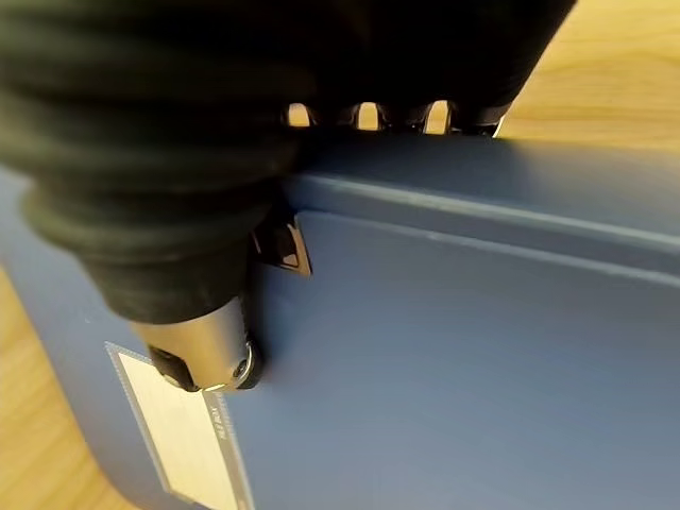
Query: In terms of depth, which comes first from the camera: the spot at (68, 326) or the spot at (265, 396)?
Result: The spot at (265, 396).
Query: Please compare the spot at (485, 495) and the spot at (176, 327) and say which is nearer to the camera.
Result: The spot at (176, 327).
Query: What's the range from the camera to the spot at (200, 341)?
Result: Around 8 centimeters.
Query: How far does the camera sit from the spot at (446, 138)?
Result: Around 8 centimeters.
